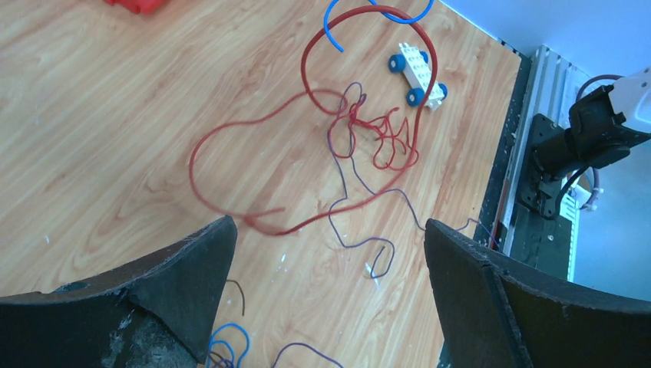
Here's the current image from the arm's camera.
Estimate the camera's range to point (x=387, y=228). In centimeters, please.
41.8 cm, roughly.

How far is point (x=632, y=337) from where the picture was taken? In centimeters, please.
Around 4.9 cm.

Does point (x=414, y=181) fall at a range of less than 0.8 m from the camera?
Yes

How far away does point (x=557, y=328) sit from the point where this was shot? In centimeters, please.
About 6.3 cm from the camera.

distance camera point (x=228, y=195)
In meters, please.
The camera is 0.370 m from point (x=228, y=195).

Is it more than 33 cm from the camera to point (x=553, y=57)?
Yes

